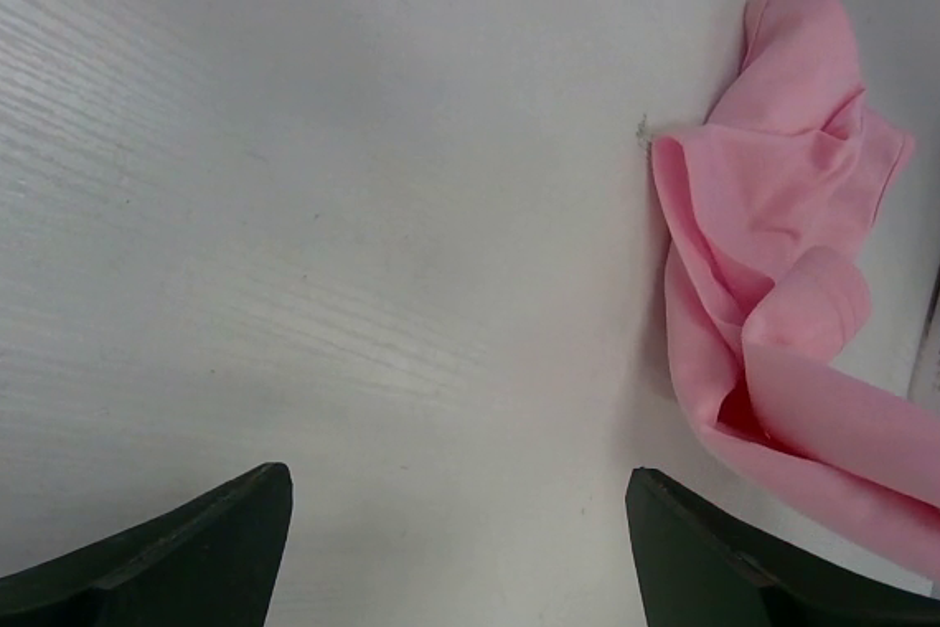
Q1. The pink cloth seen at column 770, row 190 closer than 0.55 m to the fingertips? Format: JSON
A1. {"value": true}

